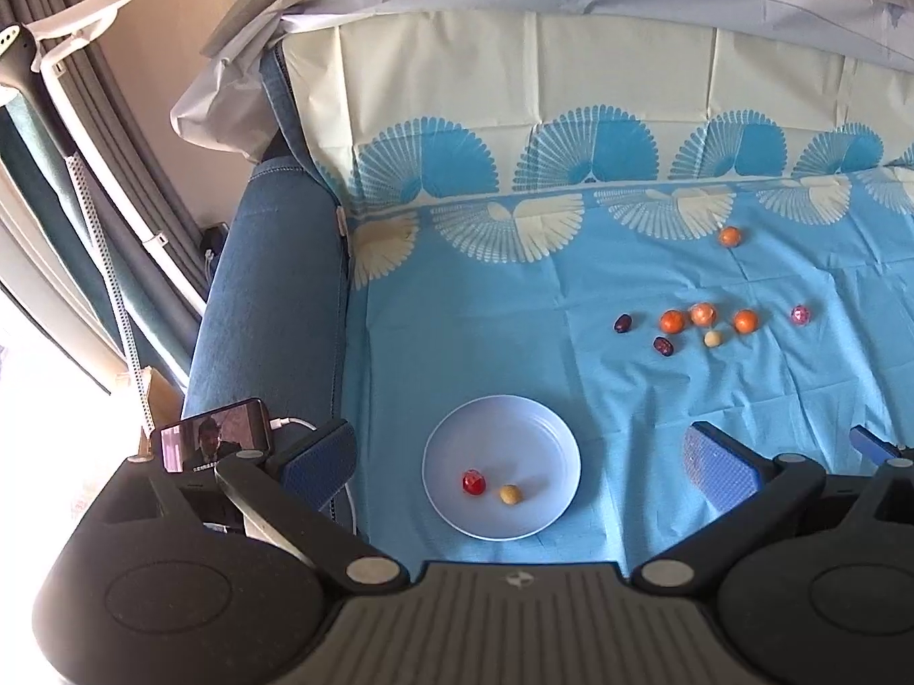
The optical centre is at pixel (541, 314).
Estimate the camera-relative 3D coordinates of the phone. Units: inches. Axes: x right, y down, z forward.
(-13.7, 6.2, 18.3)
